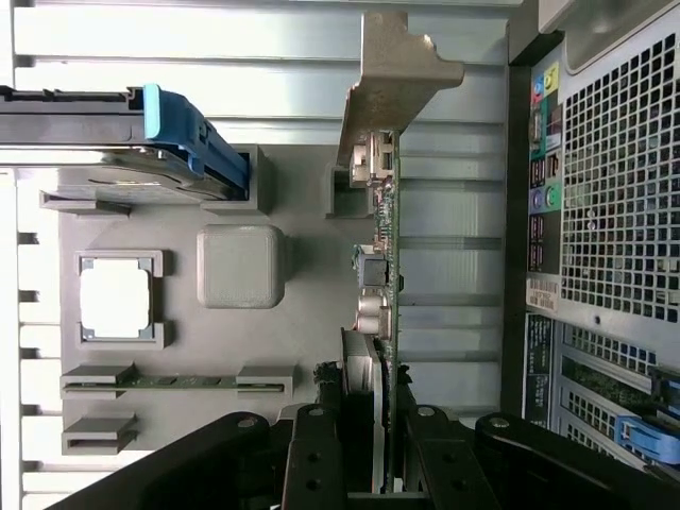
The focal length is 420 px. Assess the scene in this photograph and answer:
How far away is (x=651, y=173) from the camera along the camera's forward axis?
17.1 centimetres

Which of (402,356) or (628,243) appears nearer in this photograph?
(628,243)

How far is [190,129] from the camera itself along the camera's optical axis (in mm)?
139

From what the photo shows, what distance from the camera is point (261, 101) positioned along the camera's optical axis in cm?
28.5

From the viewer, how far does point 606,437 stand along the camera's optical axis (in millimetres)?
225

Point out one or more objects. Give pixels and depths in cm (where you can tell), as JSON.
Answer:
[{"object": "gpu", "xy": [381, 250]}, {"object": "shiny ribbed metal table", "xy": [452, 223], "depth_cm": 28.8}, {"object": "matt grey plastic tray", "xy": [308, 330], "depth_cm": 28.5}, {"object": "dull silver metal bracket", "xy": [400, 75], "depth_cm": 9.8}]

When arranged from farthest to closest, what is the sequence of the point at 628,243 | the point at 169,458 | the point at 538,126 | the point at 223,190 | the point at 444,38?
the point at 444,38
the point at 538,126
the point at 223,190
the point at 628,243
the point at 169,458

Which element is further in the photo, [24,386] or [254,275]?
[24,386]

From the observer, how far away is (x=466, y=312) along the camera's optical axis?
29.0 cm

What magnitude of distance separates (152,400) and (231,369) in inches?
2.28

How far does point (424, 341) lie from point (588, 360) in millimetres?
99

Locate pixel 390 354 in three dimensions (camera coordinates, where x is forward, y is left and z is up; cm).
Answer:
(12.9, -1.6, -2.9)

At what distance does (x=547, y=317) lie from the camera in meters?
0.250

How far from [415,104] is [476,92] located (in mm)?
200

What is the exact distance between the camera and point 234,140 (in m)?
0.286

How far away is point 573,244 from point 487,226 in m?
0.069

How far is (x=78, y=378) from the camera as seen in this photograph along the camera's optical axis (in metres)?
0.259

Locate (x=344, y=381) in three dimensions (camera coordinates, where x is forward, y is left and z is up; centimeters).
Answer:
(13.1, -0.2, -3.8)
